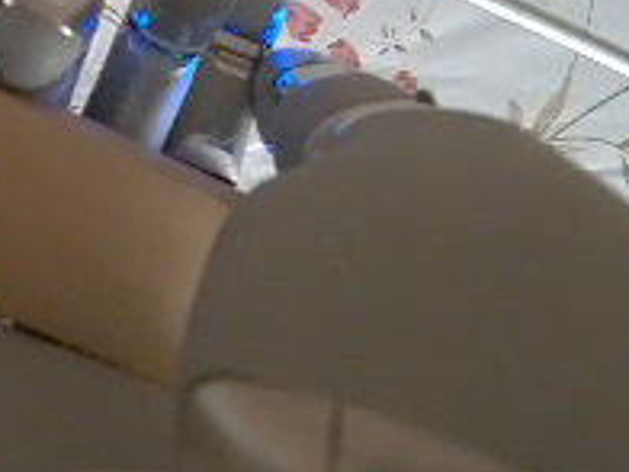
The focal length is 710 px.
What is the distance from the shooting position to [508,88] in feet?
1.507

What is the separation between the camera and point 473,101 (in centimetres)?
45.7

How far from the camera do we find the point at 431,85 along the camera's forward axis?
0.446 m

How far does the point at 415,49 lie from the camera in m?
0.435
